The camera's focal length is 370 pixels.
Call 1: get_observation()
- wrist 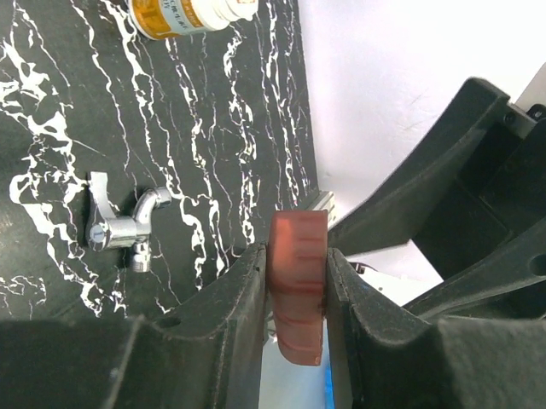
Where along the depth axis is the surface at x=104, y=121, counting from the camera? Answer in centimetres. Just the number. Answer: 33.1
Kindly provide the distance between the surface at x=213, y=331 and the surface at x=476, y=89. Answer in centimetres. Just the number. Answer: 17.2
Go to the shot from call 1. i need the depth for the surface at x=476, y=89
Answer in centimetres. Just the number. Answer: 17.2
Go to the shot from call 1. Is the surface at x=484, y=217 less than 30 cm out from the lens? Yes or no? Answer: Yes.
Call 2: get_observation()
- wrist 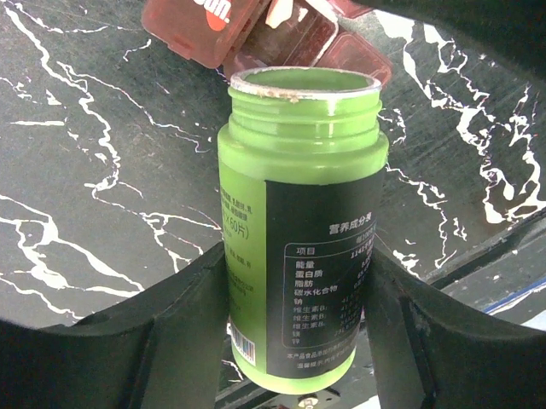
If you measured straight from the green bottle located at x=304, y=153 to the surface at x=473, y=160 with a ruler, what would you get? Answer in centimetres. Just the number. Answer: 15.7
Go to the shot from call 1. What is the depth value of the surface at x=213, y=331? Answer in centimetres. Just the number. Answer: 6.5
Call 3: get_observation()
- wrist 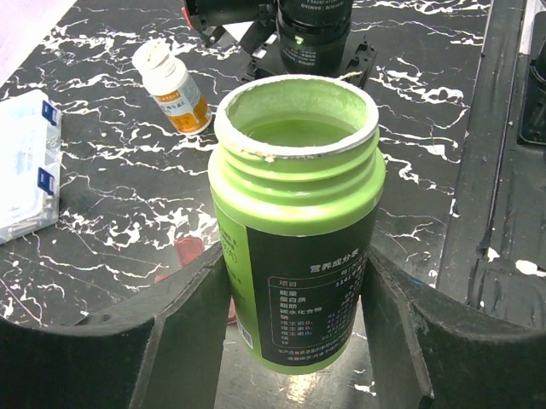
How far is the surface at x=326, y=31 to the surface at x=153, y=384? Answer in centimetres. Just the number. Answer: 26.5
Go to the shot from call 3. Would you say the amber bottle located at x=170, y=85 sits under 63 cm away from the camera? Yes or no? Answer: Yes.
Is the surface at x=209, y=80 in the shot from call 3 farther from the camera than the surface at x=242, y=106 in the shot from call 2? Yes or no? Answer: Yes.
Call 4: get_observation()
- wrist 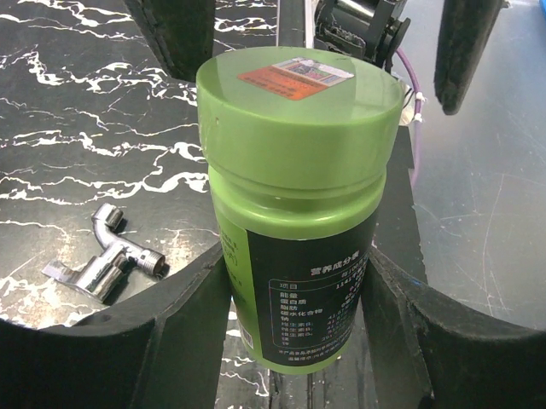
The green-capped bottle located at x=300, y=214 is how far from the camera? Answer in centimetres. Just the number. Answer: 8.5
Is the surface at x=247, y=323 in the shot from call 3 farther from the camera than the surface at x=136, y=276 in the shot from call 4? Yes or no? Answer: No.
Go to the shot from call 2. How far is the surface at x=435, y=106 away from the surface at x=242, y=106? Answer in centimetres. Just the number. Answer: 12.5
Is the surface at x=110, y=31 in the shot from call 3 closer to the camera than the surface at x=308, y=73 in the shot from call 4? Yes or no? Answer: No.
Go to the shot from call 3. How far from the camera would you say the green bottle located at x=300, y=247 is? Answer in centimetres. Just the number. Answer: 9.2
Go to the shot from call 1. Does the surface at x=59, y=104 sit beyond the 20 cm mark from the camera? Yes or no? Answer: Yes.
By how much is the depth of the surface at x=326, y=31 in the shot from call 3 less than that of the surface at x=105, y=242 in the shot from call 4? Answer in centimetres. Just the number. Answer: 6.7
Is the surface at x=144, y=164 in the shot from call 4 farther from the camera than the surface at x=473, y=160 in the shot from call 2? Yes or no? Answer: Yes.
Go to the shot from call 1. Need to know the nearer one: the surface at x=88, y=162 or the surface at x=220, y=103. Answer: surface at x=88, y=162
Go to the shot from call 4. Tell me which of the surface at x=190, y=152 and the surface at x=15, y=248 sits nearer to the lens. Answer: surface at x=15, y=248
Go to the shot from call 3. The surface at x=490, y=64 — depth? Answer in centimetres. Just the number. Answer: 41.3
